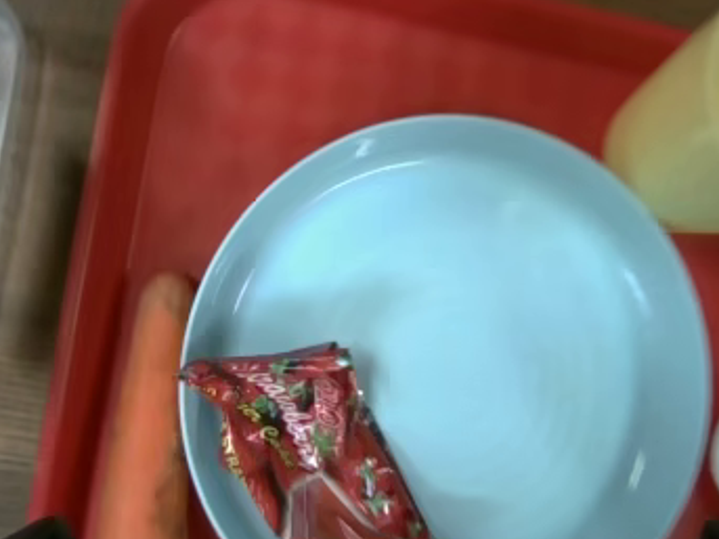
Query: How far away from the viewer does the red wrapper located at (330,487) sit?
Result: 220 mm
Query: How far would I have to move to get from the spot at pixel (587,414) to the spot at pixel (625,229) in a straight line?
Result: 70 mm
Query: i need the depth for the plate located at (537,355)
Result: 249 mm
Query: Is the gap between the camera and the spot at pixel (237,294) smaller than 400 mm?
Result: Yes
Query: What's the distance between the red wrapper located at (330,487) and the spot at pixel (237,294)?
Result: 72 mm
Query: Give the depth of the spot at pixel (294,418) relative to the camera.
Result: 218 mm
